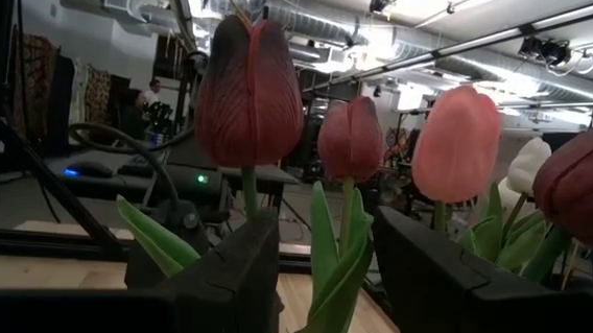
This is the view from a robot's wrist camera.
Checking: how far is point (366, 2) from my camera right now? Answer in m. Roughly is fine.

The camera is 4.20 m from point (366, 2).

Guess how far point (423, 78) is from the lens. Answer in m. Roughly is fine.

Depth: 5.41 m.

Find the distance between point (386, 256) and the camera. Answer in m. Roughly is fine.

Approximately 0.09 m.

